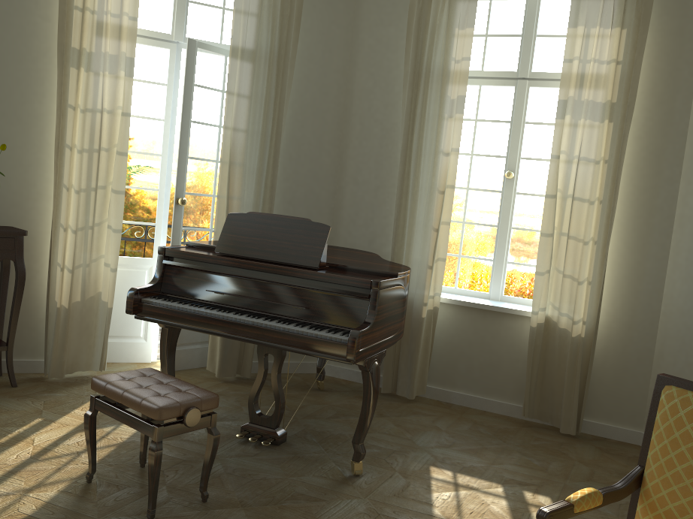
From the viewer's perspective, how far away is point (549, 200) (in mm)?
4940

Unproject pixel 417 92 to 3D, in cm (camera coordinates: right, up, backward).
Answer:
(57, 134, -532)

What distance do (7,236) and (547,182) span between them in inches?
152

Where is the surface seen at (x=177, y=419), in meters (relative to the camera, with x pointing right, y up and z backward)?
(-0.79, -0.75, -3.11)

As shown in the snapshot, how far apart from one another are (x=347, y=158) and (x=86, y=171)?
6.94 feet

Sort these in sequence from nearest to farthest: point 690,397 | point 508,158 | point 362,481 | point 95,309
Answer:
point 690,397 < point 362,481 < point 95,309 < point 508,158

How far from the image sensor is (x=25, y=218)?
16.3 feet

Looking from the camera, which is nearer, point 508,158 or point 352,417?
point 352,417

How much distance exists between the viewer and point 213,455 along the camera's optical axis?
3.31m

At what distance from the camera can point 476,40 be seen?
18.4 feet

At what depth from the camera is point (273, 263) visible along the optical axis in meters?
3.97

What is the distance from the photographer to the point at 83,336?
16.8 ft

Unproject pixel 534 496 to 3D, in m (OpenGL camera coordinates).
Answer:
(1.07, -1.36, -3.81)

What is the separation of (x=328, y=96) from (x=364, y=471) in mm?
3199

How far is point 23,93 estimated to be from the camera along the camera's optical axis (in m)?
4.88

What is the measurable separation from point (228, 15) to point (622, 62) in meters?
3.17

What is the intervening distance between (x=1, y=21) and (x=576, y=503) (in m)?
4.83

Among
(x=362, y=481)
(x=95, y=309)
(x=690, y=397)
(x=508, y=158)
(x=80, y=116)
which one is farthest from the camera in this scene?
(x=508, y=158)

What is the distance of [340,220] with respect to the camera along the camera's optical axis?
583 centimetres

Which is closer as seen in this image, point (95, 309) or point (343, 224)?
point (95, 309)

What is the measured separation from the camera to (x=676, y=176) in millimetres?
4755

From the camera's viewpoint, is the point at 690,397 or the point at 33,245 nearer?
the point at 690,397

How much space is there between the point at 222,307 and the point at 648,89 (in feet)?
11.1
